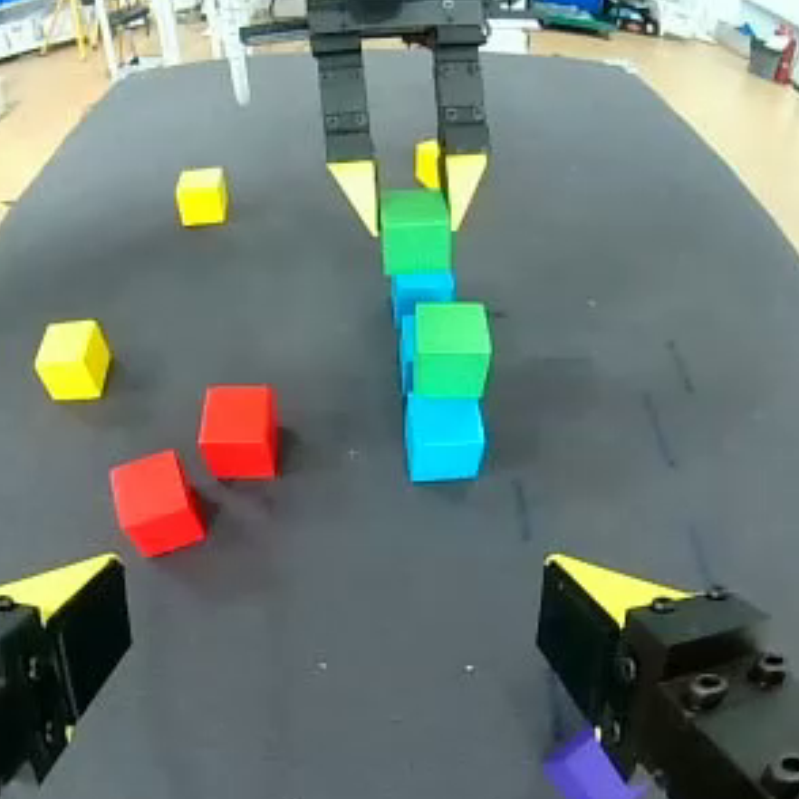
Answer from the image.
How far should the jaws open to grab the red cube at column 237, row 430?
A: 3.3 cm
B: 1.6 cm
A
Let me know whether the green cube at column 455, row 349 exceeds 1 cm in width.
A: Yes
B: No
A
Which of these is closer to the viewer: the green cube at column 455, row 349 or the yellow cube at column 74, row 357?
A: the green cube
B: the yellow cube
A
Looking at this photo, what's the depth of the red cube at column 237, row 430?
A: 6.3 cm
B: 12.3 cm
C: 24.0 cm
C
